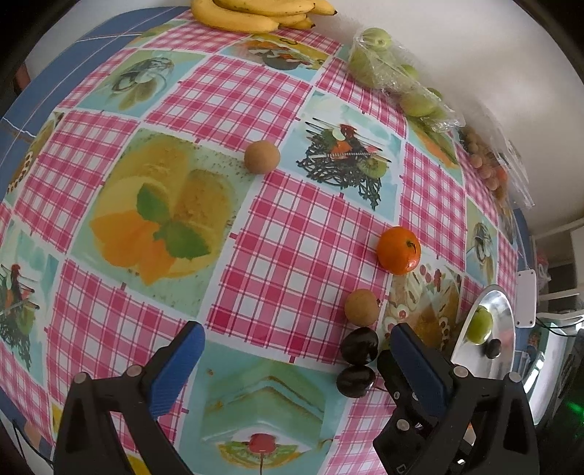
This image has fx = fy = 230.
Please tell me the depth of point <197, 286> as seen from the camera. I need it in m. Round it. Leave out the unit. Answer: 0.13
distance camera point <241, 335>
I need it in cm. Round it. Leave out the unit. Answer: 14
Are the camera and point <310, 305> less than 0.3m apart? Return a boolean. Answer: True
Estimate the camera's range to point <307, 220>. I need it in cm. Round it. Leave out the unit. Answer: 16
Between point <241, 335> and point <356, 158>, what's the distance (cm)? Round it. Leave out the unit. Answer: 18
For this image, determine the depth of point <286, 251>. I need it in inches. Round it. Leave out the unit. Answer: 6
